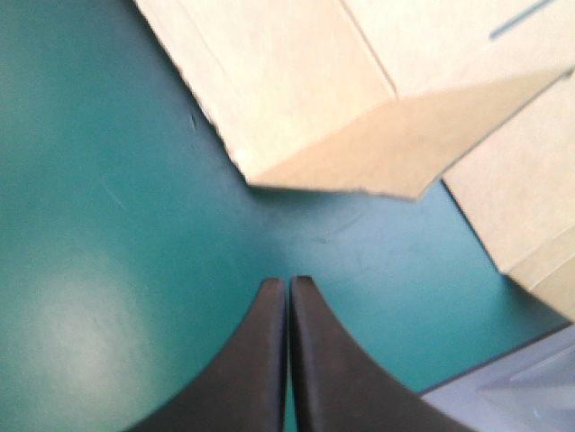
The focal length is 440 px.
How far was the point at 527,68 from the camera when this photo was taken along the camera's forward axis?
0.234 meters

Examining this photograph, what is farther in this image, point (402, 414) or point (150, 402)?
point (150, 402)

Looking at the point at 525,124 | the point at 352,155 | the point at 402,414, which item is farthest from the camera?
the point at 525,124

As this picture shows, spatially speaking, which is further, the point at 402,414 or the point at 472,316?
the point at 472,316

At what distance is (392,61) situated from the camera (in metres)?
0.230

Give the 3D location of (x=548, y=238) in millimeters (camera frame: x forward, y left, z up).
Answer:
(236, -136, -12)

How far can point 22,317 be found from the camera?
8.80 inches

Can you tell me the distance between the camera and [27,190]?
0.731 feet

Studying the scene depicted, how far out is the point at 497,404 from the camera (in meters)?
0.237

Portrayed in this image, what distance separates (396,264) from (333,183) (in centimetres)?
9.7

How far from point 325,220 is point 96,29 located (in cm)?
15.2

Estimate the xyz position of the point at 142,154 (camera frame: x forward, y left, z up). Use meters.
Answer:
(0.226, 0.074, 0.031)

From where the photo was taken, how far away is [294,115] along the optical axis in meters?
0.222

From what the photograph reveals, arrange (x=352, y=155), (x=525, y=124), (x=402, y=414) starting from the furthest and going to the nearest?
(x=525, y=124), (x=352, y=155), (x=402, y=414)

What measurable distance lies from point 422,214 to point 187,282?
12.7 cm

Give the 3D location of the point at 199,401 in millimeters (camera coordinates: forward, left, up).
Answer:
(67, 13, -27)

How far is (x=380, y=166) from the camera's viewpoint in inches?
5.83

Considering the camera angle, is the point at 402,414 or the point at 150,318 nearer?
the point at 402,414

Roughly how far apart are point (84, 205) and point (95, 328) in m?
0.062

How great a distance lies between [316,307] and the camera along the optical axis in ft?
0.323

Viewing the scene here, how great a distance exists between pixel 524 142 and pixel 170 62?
0.188 m

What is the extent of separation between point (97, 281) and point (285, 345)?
15.9cm

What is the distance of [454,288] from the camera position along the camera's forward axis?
0.236 meters
